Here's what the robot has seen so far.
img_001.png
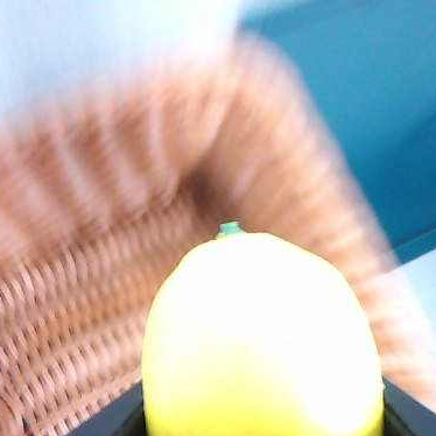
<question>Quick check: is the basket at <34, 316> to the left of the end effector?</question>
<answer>Yes</answer>
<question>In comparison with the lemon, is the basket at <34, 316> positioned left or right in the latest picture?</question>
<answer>Left</answer>
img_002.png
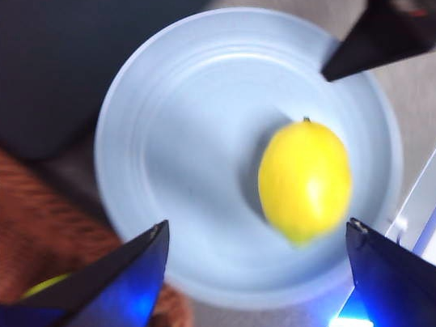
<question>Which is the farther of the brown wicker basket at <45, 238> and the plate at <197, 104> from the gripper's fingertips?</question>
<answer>The brown wicker basket</answer>
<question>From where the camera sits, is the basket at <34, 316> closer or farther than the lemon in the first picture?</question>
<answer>Farther</answer>
